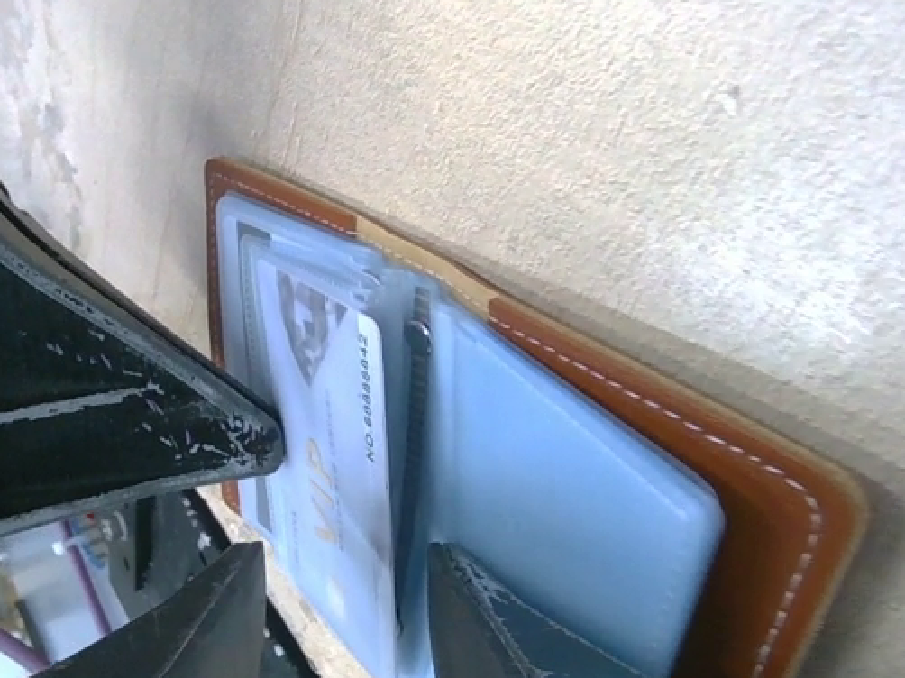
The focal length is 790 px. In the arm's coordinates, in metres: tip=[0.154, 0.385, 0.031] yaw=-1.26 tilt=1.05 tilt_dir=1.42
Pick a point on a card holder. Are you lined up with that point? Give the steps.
Card holder: pixel (786, 498)
Going straight down, the gripper lands at: (386, 550)
Offset right in the image ≈ 0.067 m
Offset up in the image ≈ 0.041 m
Image right, in the arm's axes = (cos(yaw), sin(yaw)) = (cos(-1.26), sin(-1.26)) = (0.306, -0.952)
Image up, in the arm's axes = (-sin(yaw), cos(yaw)) = (0.952, 0.306)
Move = offset right * image right + offset up * image up = 0.067 * (0.306, -0.952) + 0.041 * (0.952, 0.306) = (0.060, -0.051) m
Target = tip + move = (0.154, 0.385) + (0.060, -0.051) = (0.214, 0.334) m
Distance to move = sqrt(0.060^2 + (-0.051)^2) = 0.079 m
Lined up (within 0.02 m)? 0.079 >= 0.02, so no
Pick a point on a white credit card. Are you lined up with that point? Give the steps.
White credit card: pixel (330, 493)
Going straight down, the gripper lands at: (386, 550)
Offset right in the image ≈ -0.022 m
Offset up in the image ≈ 0.002 m
Image right, in the arm's axes = (cos(yaw), sin(yaw)) = (cos(-1.26), sin(-1.26)) = (0.306, -0.952)
Image up, in the arm's axes = (-sin(yaw), cos(yaw)) = (0.952, 0.306)
Move = offset right * image right + offset up * image up = -0.022 * (0.306, -0.952) + 0.002 * (0.952, 0.306) = (-0.005, 0.022) m
Target = tip + move = (0.154, 0.385) + (-0.005, 0.022) = (0.149, 0.407) m
Distance to move = sqrt((-0.005)^2 + 0.022^2) = 0.023 m
Lined up (within 0.02 m)? 0.023 >= 0.02, so no
